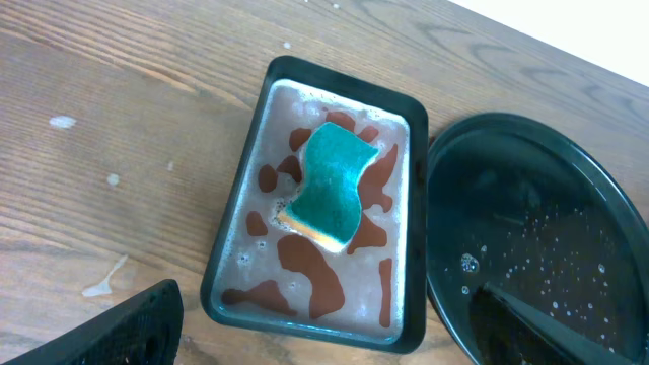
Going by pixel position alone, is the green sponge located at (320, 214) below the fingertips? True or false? False
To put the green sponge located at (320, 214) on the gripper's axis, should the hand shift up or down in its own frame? down
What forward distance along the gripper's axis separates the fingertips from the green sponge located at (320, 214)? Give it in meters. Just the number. 0.182
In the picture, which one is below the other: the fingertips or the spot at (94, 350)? The spot at (94, 350)
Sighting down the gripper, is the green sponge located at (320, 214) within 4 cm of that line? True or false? False
